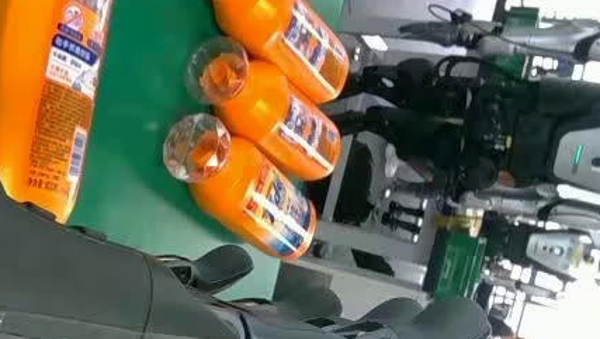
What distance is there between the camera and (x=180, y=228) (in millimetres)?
642

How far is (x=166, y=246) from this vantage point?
0.618 meters

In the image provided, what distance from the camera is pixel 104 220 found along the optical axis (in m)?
0.518

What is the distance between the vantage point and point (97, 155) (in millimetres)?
495

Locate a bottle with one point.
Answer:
(48, 30)
